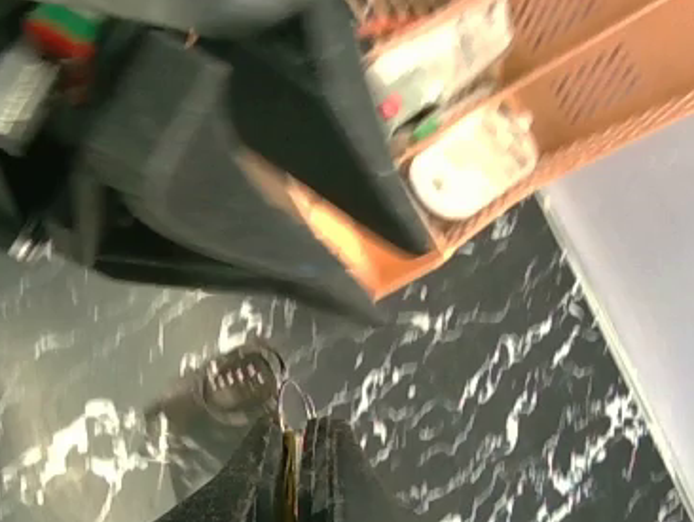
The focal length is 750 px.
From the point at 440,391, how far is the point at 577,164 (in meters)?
0.227

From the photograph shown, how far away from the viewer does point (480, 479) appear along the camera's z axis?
2.167 feet

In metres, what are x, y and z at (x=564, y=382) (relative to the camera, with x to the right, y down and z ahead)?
(0.219, 0.122, 0.745)

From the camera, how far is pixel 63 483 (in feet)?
1.558

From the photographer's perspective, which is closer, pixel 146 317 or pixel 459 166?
pixel 146 317

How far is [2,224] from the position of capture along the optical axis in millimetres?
163

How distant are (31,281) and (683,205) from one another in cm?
57.9

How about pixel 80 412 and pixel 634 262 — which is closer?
pixel 80 412

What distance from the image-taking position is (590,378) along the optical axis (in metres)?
0.767

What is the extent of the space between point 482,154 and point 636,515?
409 millimetres

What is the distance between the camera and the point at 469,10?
680mm

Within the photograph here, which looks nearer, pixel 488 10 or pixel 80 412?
pixel 80 412

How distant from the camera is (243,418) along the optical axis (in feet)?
1.815

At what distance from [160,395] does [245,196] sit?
1.351ft

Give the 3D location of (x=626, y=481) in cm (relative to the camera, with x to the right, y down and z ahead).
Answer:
(29.4, 23.0, 76.3)

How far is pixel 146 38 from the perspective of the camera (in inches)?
4.46

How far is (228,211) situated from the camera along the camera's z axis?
0.139 metres

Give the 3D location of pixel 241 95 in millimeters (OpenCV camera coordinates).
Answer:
(-24, -38, 177)

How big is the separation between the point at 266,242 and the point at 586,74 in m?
0.633

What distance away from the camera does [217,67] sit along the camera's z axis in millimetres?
115

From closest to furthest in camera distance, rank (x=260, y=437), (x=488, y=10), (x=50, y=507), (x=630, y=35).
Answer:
1. (x=260, y=437)
2. (x=50, y=507)
3. (x=630, y=35)
4. (x=488, y=10)

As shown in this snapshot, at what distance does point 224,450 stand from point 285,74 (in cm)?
42.5

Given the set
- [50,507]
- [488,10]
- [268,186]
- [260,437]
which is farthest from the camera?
[488,10]
